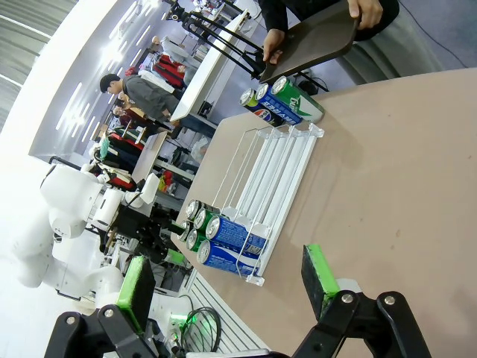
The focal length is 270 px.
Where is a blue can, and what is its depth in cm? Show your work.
Location: (264, 96)
Edges: (257, 88), (294, 124)
Apparent span = sqrt((294 - 257)**2 + (124 - 88)**2) = 52 px
Physical span ~ 13.5 cm
Depth = focal length * physical span / apparent span = 270 * 13.5 / 52 = 70.1 cm
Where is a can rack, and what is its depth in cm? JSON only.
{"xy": [261, 209], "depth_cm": 67.0}
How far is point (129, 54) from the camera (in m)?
4.039
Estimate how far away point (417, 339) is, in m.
0.069
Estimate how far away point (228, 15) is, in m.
3.299
